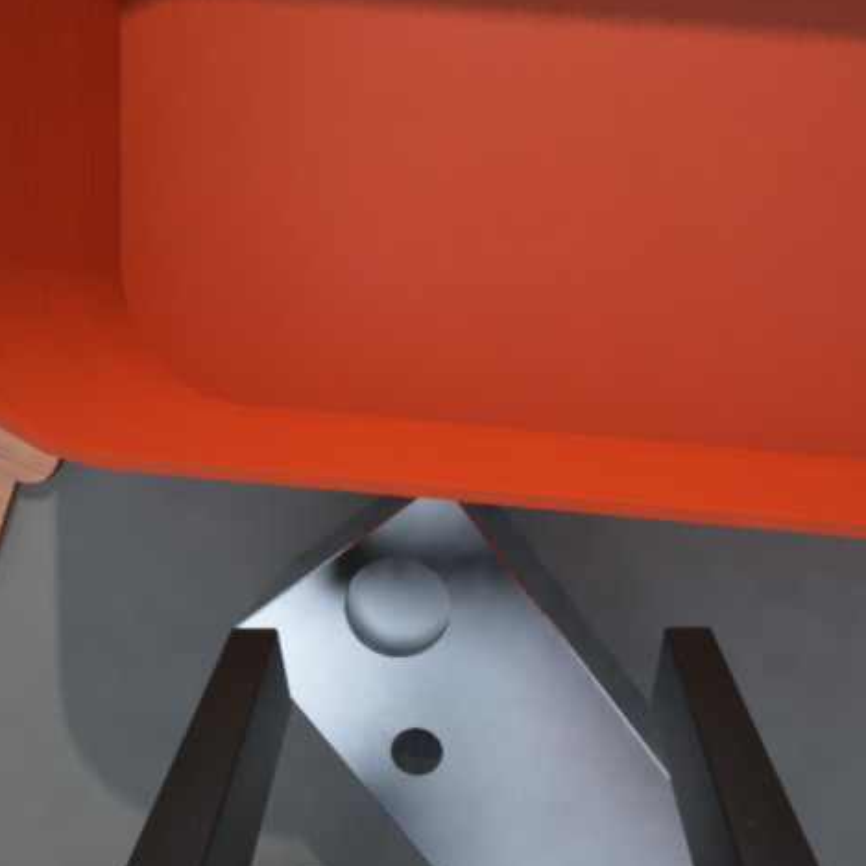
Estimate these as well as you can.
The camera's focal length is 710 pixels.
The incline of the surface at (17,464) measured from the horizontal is 0 deg.
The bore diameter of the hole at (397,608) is 0.021 meters.
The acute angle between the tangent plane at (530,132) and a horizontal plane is 0 deg.
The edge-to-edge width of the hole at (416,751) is 0.011 meters.
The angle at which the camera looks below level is 79 deg.
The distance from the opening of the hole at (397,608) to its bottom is 0.003 meters.
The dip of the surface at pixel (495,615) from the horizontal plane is 0 deg.
